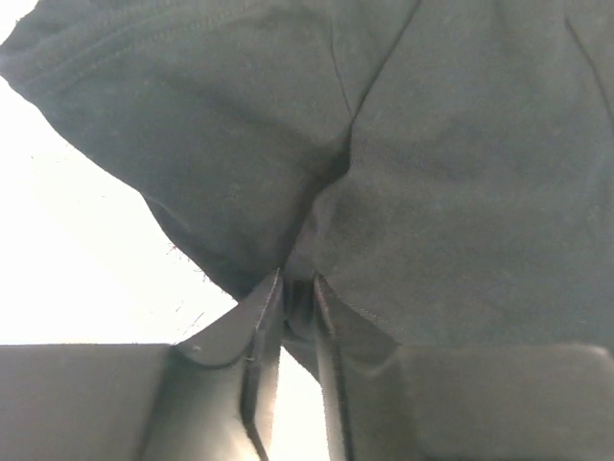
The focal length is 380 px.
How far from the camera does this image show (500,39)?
14.2 cm

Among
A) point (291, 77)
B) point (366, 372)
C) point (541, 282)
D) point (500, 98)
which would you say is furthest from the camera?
point (541, 282)

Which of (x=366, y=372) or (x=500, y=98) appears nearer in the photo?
(x=366, y=372)

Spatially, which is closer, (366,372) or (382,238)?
(366,372)

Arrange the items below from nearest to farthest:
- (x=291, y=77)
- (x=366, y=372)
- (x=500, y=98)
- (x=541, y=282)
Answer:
1. (x=366, y=372)
2. (x=291, y=77)
3. (x=500, y=98)
4. (x=541, y=282)

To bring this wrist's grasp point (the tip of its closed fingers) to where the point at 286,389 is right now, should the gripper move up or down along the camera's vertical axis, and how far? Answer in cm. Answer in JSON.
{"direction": "down", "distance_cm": 5.7}

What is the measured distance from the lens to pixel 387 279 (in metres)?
0.160

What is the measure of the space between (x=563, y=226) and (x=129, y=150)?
18.6 cm

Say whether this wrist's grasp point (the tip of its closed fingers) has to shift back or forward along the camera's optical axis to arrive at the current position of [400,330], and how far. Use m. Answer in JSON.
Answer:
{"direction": "forward", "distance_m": 0.022}

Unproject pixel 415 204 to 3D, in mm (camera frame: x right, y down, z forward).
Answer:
(46, -12, 149)

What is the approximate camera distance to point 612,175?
0.171m

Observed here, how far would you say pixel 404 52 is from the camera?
0.136m

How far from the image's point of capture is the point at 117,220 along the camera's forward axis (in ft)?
0.464

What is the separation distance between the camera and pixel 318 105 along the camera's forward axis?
13.5cm

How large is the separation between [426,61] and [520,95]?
46 mm

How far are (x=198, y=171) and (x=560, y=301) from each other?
179 millimetres

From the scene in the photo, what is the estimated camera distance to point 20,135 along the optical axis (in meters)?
0.126

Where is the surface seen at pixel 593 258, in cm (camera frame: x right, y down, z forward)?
(14.2, 1.2, 17.9)

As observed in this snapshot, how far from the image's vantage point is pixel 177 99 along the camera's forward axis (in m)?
0.124

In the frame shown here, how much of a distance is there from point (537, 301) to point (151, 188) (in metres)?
0.180

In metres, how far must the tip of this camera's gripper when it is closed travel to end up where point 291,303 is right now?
0.013

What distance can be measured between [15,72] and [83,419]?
119mm

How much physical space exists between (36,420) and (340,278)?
0.438ft

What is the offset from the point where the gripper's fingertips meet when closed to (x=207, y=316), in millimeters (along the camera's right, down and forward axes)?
(-38, 17, 12)

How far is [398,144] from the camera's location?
14.4 centimetres

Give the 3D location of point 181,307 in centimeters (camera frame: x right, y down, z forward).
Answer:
(-4.9, 3.1, 15.8)
